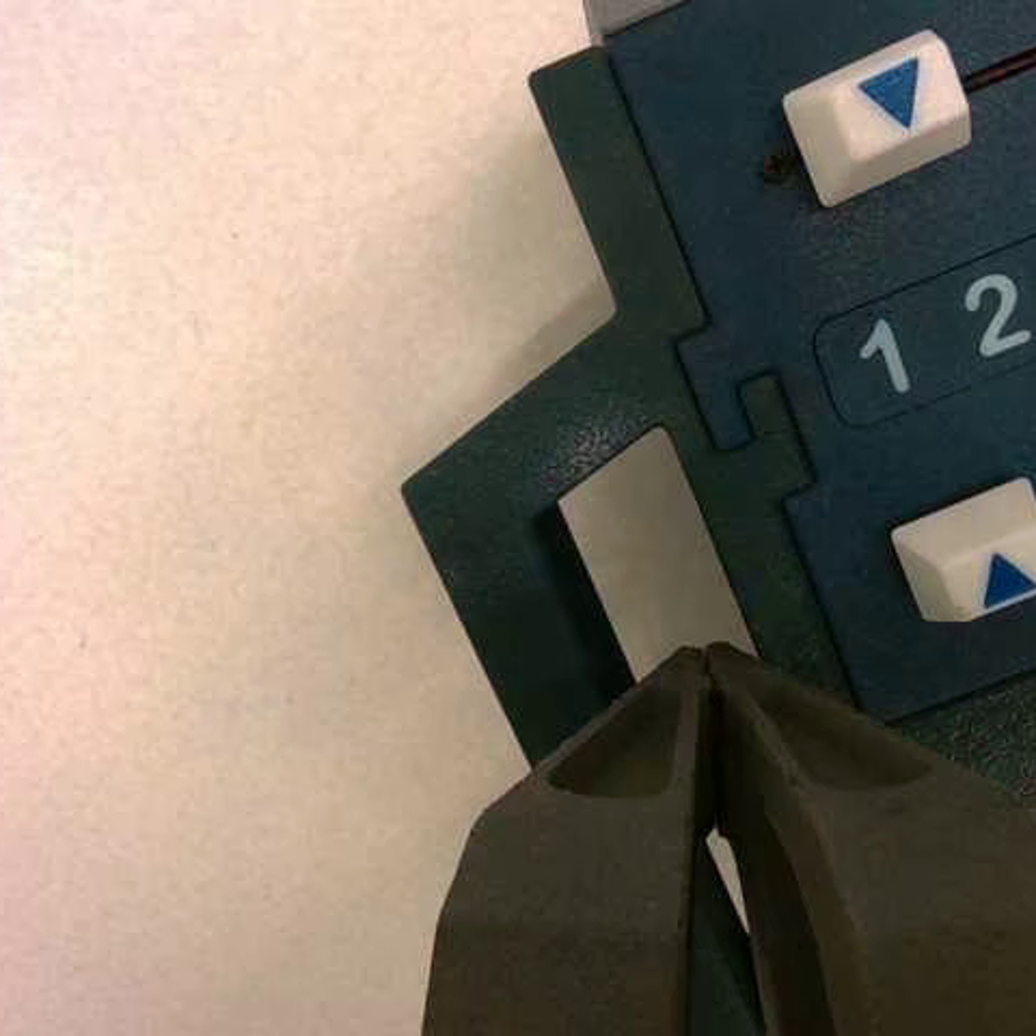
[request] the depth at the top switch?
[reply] 4.0 in
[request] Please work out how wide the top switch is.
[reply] 0.7 in
